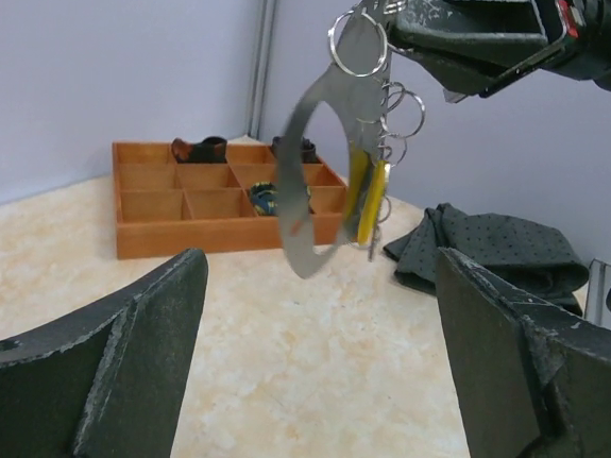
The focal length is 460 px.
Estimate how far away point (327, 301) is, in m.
0.55
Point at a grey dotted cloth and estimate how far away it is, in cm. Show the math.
Pixel: (520, 248)
Opposite edges: (396, 240), (587, 277)
Apparent span = sqrt((587 - 396)^2 + (277 - 240)^2) = 195 px
Actual span: about 25.7 cm
Distance = focal length * actual span / apparent span = 460 * 25.7 / 195 = 60.6 cm
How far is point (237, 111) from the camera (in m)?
0.99
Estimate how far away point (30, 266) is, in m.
0.51
